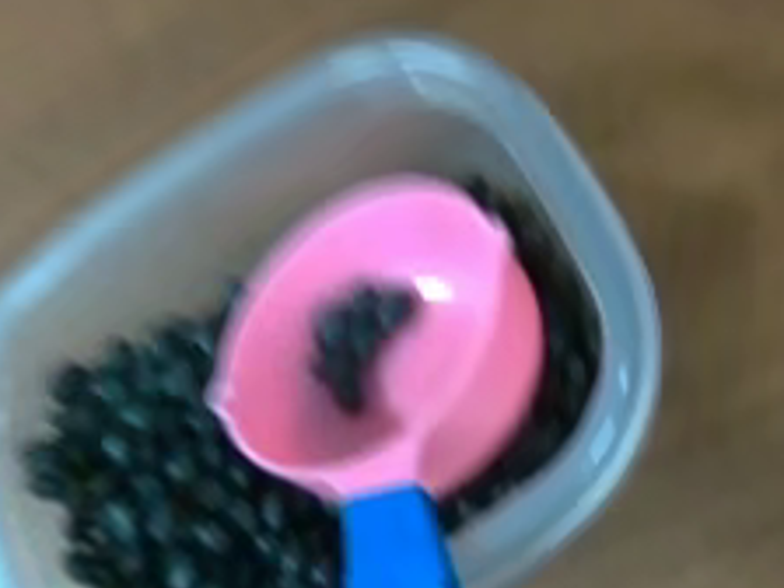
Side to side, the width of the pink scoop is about 7.3 centimetres.
